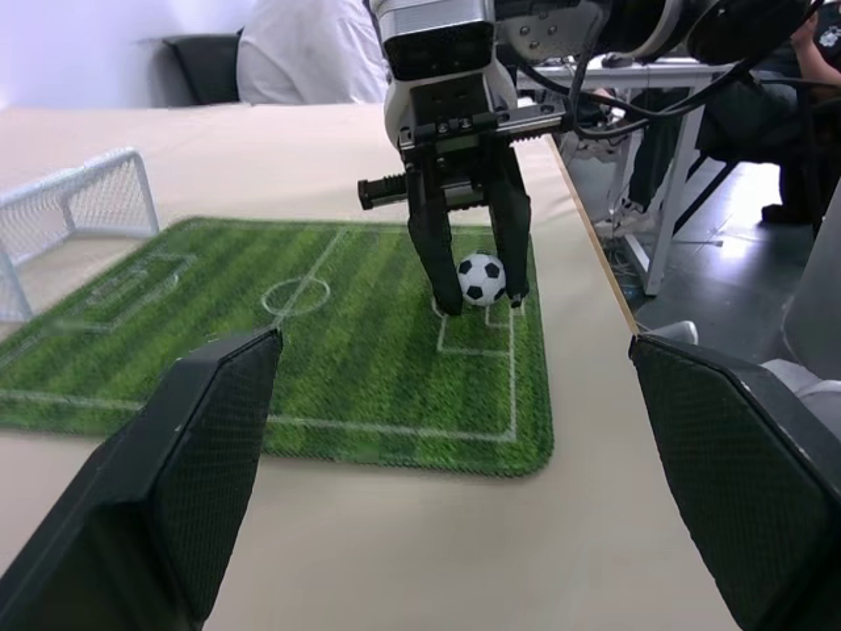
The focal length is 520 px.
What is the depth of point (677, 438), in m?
0.087
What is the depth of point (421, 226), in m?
0.224
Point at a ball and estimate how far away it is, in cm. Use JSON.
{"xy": [482, 280], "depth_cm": 23.0}
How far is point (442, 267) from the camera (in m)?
0.224
